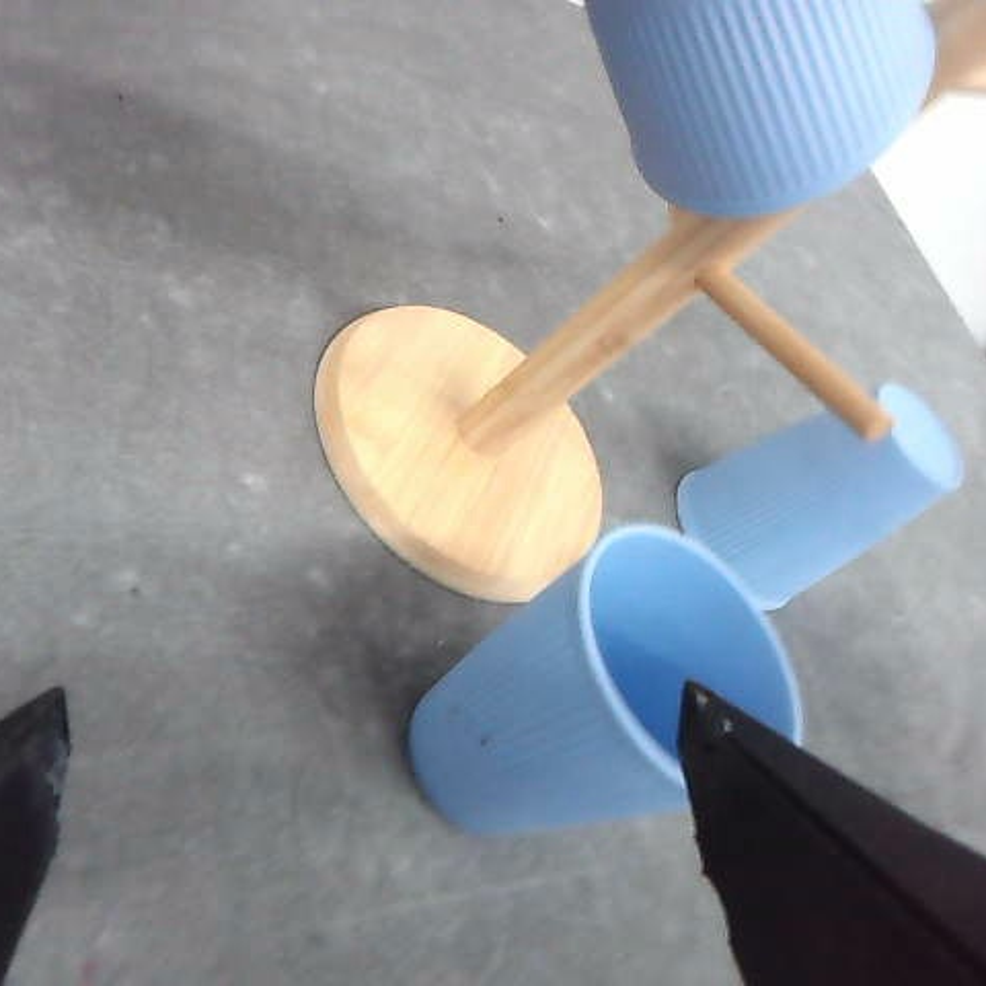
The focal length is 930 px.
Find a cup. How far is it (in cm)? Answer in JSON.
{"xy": [547, 730], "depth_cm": 26.6}
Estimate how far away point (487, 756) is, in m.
0.293
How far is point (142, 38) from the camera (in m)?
0.458
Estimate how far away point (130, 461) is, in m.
0.337
